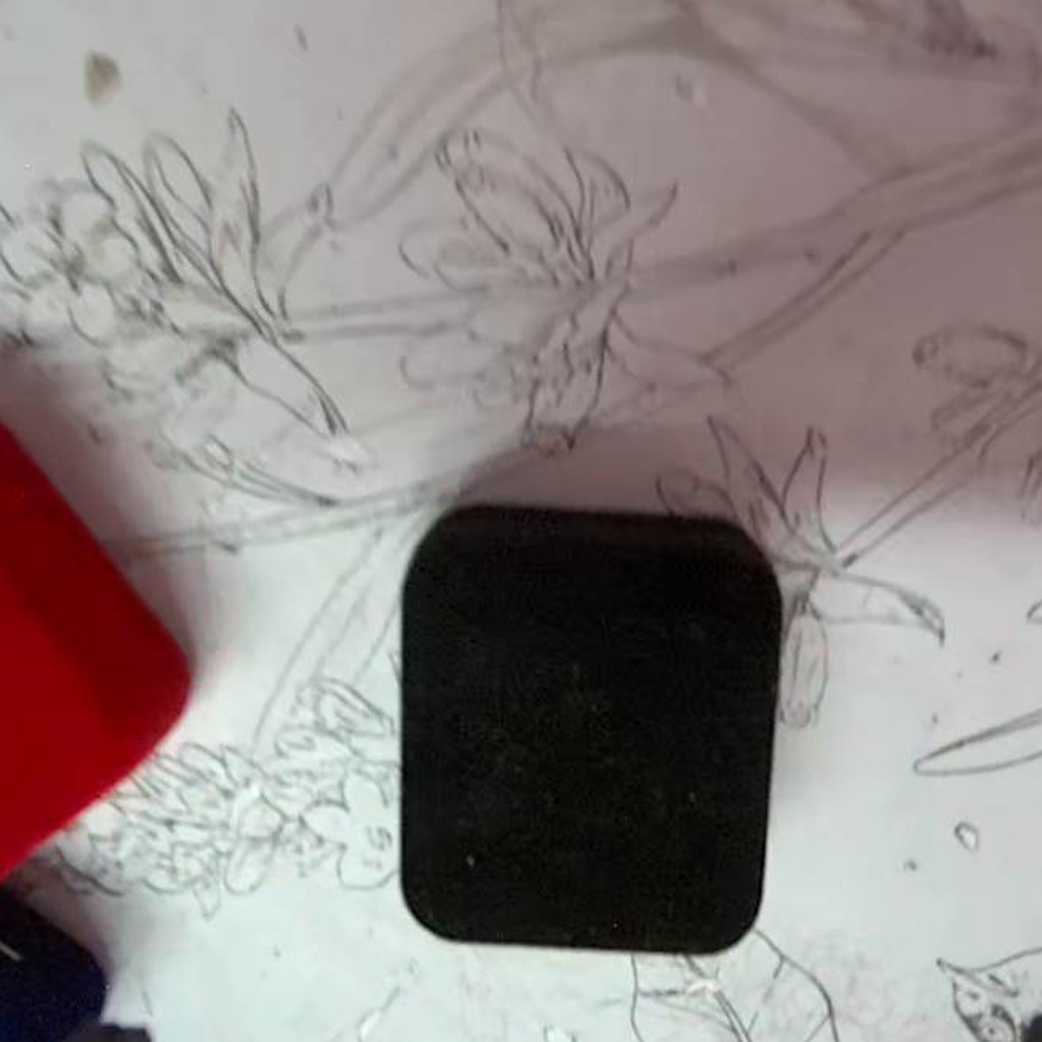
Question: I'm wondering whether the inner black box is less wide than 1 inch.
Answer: No.

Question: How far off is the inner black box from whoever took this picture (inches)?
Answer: Approximately 5.8 inches.

